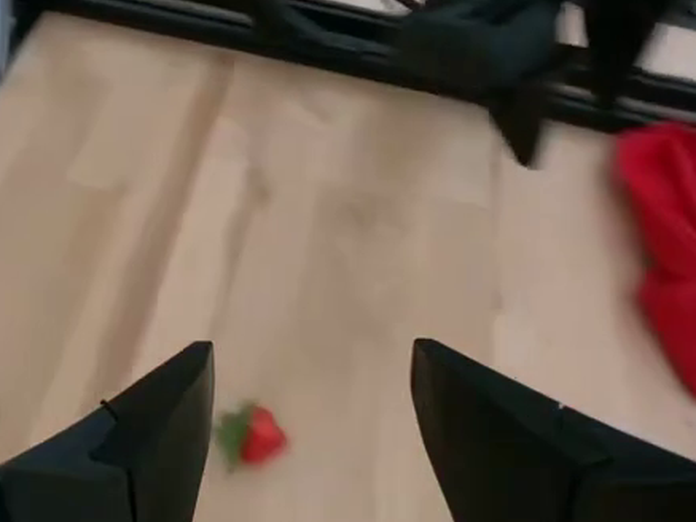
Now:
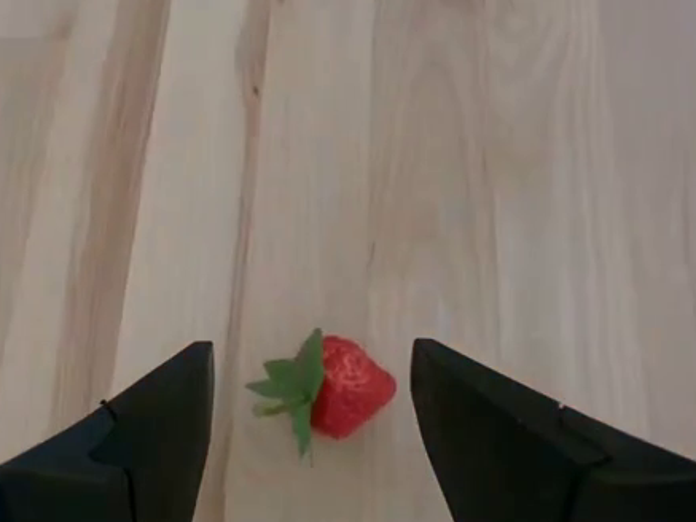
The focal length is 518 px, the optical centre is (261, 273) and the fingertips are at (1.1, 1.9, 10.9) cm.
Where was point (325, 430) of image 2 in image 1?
[247, 459]
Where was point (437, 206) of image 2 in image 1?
[329, 341]
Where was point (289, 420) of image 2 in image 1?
[224, 455]
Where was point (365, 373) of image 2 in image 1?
[273, 429]
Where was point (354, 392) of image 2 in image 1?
[267, 439]
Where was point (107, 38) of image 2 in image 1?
[150, 204]
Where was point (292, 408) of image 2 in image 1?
[229, 444]
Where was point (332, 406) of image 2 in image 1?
[254, 445]
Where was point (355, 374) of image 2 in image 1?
[268, 429]
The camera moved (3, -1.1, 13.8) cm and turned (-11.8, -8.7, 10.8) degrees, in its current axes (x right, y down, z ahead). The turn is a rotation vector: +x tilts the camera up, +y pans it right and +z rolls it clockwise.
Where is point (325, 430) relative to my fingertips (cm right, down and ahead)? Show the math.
Match in image 1: (247, 459)
Lens distortion: small
With the camera's turn undone = (247, 459) rotated by (11.8, 8.7, -10.8) degrees = (349, 339)
Disparity in y = 339 - 430 = -91 px
Pixels from centre = 339 - 273 = 66 px
Depth = (focal length * move down - pixels from centre * move ahead) / disparity = (518 * (-1.1) - 66 * 13.8) / (-91) = (-569.8 - 910.8) / (-91) = -1480.6 / (-91) = 16.3 cm
Right of the camera = (x - centre x) * depth / focal length = (325 - 261) * 16.3 / 518 = 2.0 cm
Down from the camera = (y - centre y) * depth / focal length = (430 - 273) * 16.3 / 518 = 4.9 cm
Offset = (right, down, depth) - fingertips = (2.0, 4.9, 16.3) - (1.1, 1.9, 10.9) = (0.9, 3.0, 5.4) cm
Would the fingertips close on that exact spot? no
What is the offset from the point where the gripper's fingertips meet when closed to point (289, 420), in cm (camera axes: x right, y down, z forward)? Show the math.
Match in image 1: (224, 455)
Lens distortion: small
With the camera's turn undone = (224, 455) rotated by (11.8, 8.7, -10.8) degrees = (326, 339)
Disparity in y = 339 - 420 = -81 px
Pixels from centre = 339 - 273 = 66 px
Depth = (focal length * move down - pixels from centre * move ahead) / disparity = (518 * (-1.1) - 66 * 13.8) / (-81) = (-569.8 - 910.8) / (-81) = -1480.6 / (-81) = 18.3 cm
Right of the camera = (x - centre x) * depth / focal length = (289 - 261) * 18.3 / 518 = 1.0 cm
Down from the camera = (y - centre y) * depth / focal length = (420 - 273) * 18.3 / 518 = 5.2 cm
Offset = (right, down, depth) - fingertips = (1.0, 5.2, 18.3) - (1.1, 1.9, 10.9) = (-0.1, 3.3, 7.4) cm
Would the fingertips close on that exact spot? no
